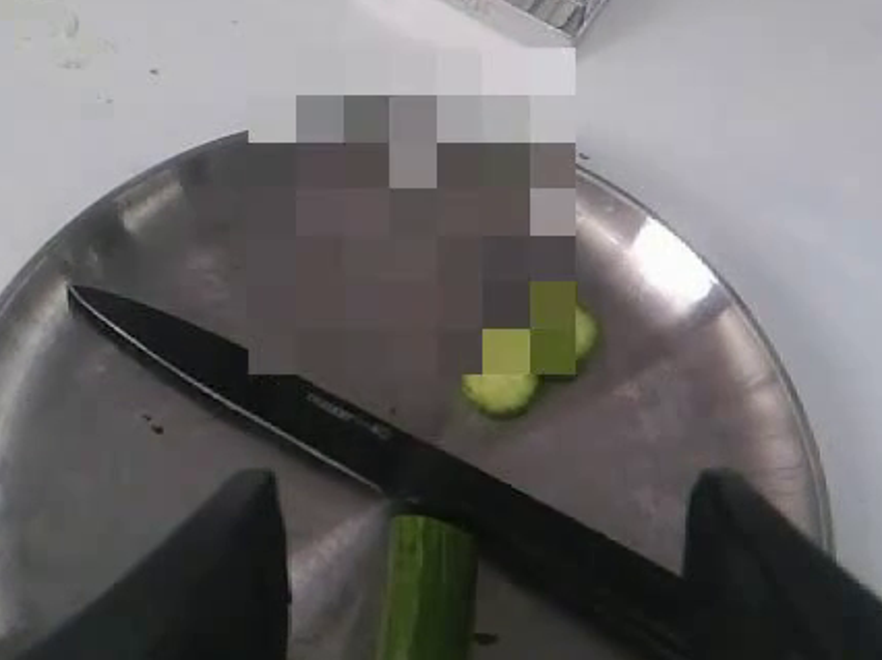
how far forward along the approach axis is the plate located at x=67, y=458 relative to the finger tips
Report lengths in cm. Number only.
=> 15.8
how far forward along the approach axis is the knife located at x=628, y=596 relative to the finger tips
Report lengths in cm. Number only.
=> 14.9
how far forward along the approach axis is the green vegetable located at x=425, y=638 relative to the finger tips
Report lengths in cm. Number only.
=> 12.0
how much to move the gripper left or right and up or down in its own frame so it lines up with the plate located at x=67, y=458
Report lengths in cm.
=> left by 11.9, down by 8.3
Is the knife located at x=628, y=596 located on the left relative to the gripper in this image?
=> no
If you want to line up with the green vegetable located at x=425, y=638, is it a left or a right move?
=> left
